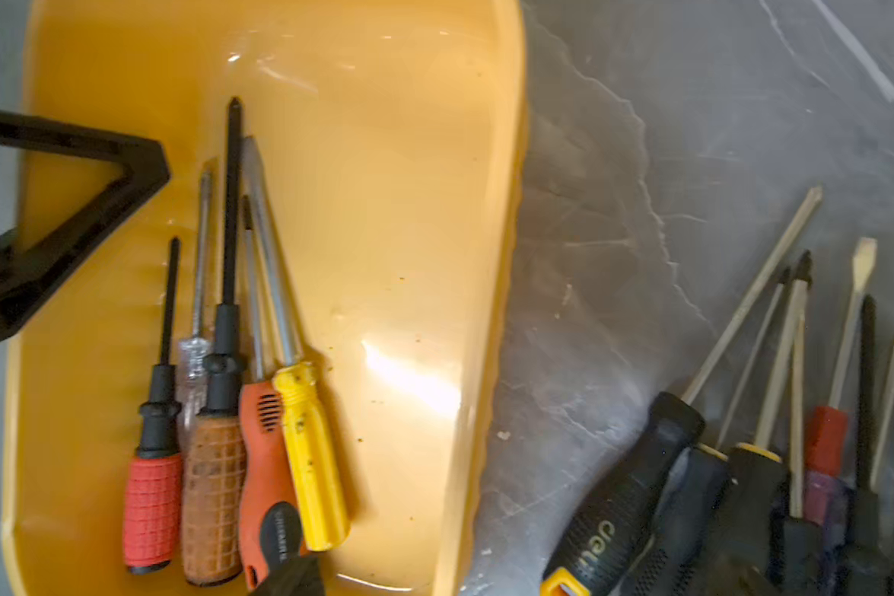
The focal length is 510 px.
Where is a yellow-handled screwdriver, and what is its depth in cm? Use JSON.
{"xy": [303, 418], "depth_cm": 20.1}
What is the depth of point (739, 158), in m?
0.22
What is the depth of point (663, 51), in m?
0.23
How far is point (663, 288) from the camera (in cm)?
21.4
